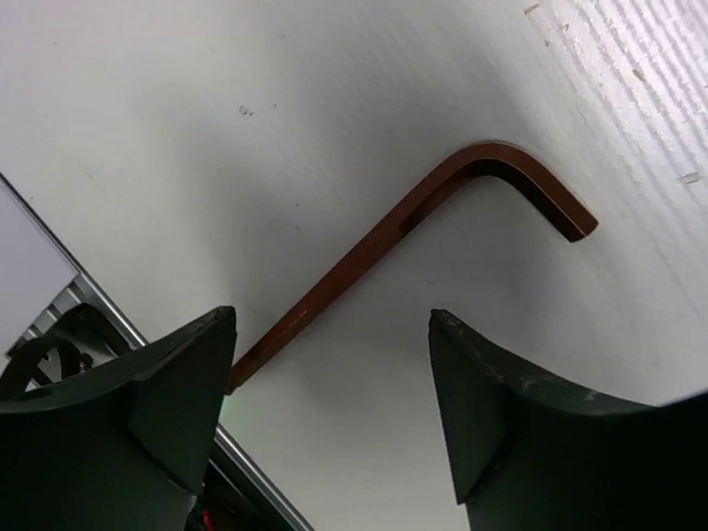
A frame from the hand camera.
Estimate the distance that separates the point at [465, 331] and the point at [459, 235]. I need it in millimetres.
Approx. 45 mm

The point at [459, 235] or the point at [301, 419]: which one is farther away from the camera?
The point at [301, 419]

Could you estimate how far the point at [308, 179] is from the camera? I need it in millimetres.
Approx. 161 mm

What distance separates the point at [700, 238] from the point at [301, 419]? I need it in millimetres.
Approx. 178 mm

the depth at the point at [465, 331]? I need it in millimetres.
Approx. 117 mm

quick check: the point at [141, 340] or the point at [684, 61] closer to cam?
The point at [684, 61]

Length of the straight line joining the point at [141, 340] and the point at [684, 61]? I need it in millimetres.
Approx. 250 mm

